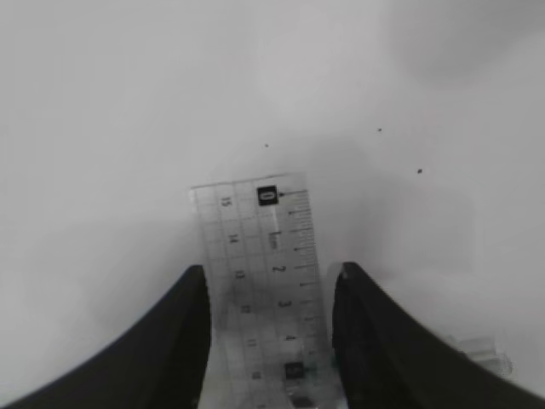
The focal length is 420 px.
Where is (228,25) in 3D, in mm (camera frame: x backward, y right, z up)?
(-122, -13, 47)

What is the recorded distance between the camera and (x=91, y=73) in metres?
0.125

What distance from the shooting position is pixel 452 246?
0.125 m

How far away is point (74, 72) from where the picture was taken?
0.125 meters

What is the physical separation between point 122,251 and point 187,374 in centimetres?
5.1

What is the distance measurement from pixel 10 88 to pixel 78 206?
4.1 cm

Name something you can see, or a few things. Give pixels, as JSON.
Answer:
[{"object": "clear ruler", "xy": [265, 273]}]

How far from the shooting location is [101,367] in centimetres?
7.1

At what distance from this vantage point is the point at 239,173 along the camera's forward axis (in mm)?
125

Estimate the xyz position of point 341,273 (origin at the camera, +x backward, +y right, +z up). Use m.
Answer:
(-0.110, 0.018, -0.023)

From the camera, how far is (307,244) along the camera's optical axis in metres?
0.109

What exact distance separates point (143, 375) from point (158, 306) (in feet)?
0.082

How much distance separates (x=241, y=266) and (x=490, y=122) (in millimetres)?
82

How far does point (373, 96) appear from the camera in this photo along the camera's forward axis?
0.401 ft

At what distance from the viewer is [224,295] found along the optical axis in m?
0.113
